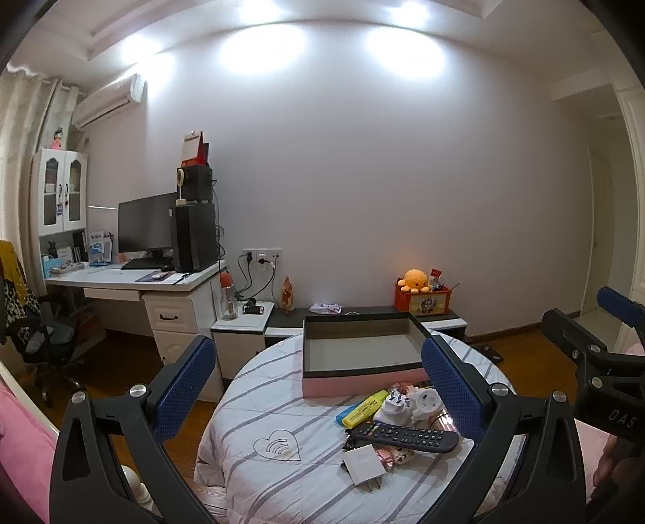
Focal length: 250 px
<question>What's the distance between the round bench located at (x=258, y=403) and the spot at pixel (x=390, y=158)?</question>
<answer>Just about 59.0 inches.</answer>
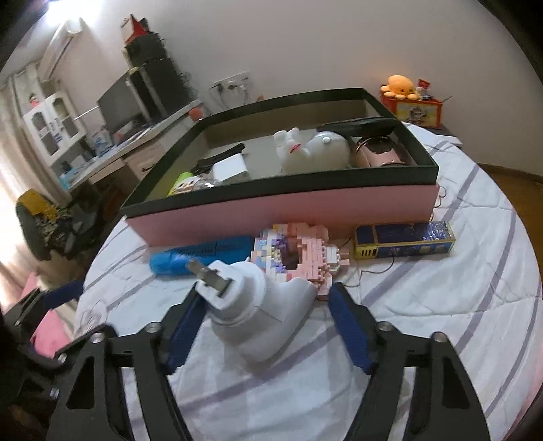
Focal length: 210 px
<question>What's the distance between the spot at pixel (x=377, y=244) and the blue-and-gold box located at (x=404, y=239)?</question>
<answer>Just about 0.8 inches.</answer>
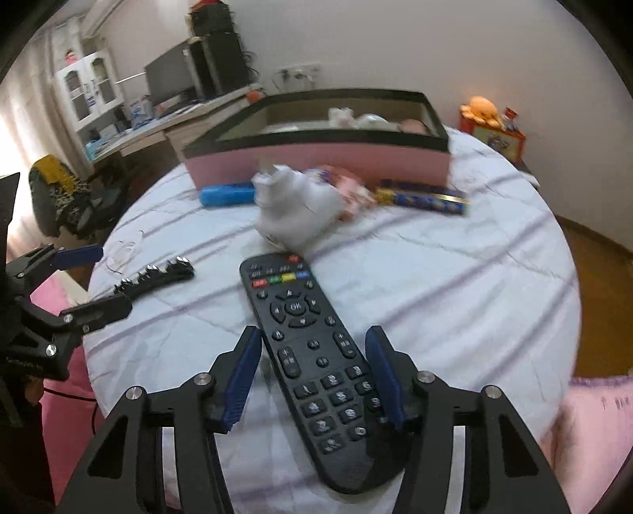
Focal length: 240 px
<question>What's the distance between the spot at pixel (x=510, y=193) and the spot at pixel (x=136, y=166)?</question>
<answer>Just about 101.2 inches.</answer>
